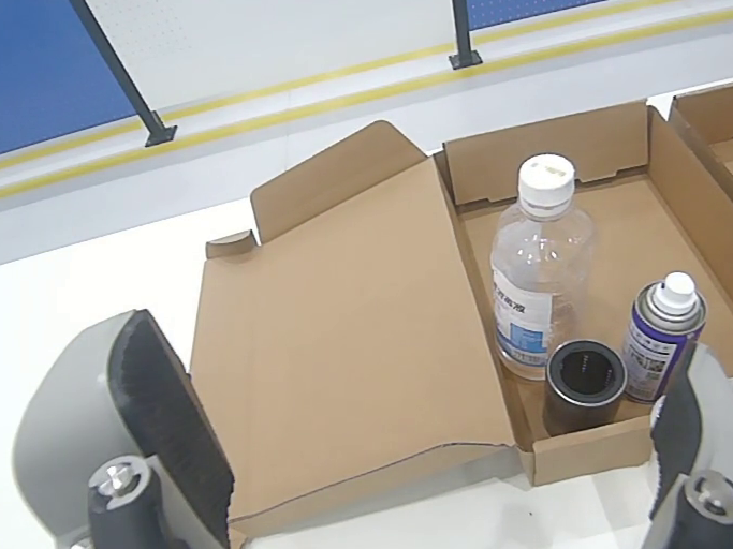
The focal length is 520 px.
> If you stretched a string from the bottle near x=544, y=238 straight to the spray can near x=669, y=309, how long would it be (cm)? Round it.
Looks like 9 centimetres.
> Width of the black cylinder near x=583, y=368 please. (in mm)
Probably around 47 millimetres.
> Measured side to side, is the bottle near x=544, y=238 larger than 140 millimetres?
No
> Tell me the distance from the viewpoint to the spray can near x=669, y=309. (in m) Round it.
Somewhere near 0.31 metres.
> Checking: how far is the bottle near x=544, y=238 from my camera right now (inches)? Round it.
Around 12 inches.
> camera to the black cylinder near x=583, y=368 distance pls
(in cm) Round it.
That's 34 centimetres.
